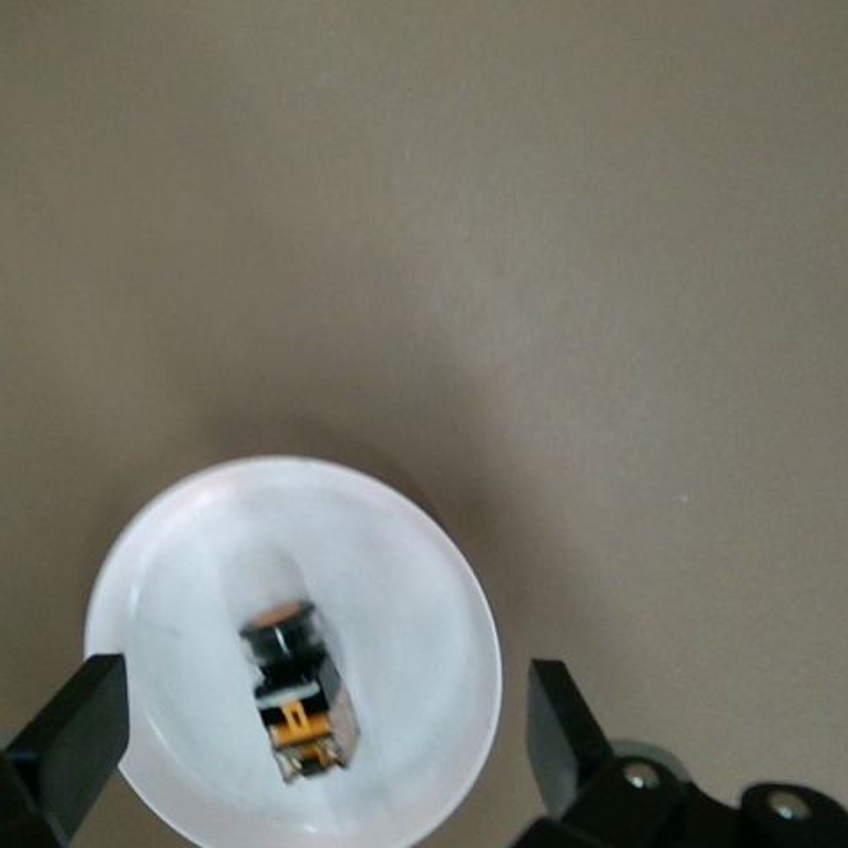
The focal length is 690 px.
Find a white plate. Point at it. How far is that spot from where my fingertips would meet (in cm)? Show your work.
Where the fingertips would meet: pixel (333, 675), depth ≈ 16.4 cm
White plate: pixel (262, 530), depth ≈ 30.5 cm
Forward = object depth - fingertip depth = 30.5 - 16.4 = 14.1 cm
Right of the fingertips ≈ -4.1 cm
Down from the fingertips ≈ -1.3 cm
Distance = sqrt(forward^2 + right^2 + down^2) = sqrt(14.1^2 + (-4.1)^2 + (-1.3)^2) = 14.7 cm
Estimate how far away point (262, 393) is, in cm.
30.9
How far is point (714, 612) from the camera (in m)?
0.290
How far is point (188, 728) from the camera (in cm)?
31.5
